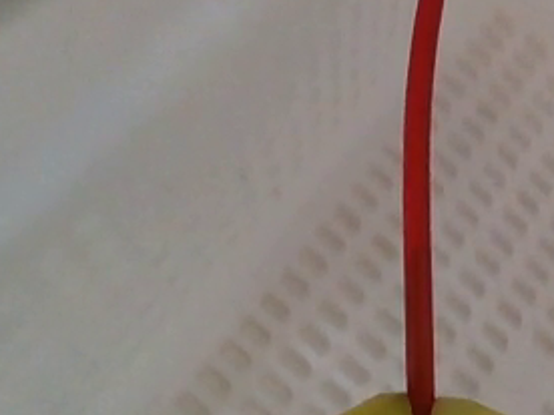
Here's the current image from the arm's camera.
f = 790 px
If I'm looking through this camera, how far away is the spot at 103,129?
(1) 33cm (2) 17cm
2
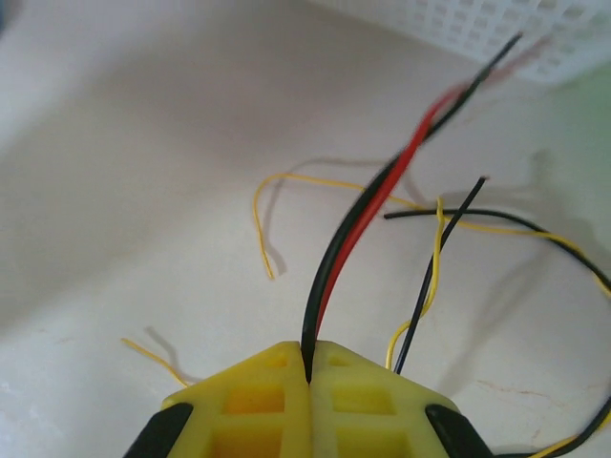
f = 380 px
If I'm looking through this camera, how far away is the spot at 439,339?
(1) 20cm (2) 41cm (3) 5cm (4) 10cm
1
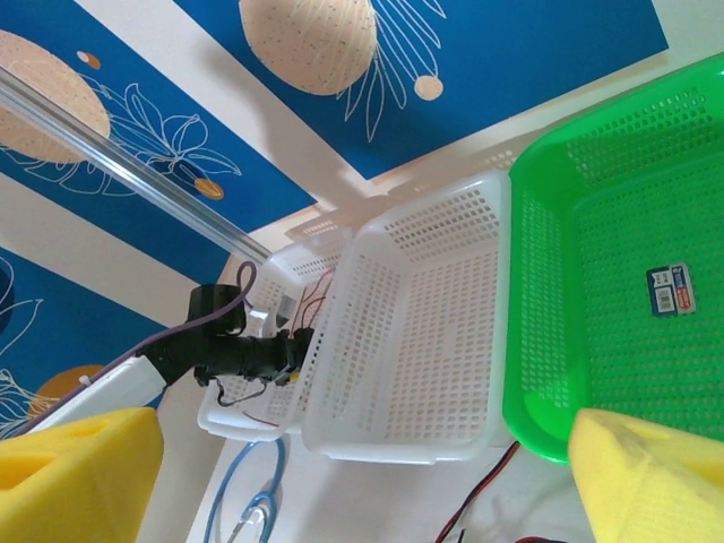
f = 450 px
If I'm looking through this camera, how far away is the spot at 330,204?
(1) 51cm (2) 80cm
2
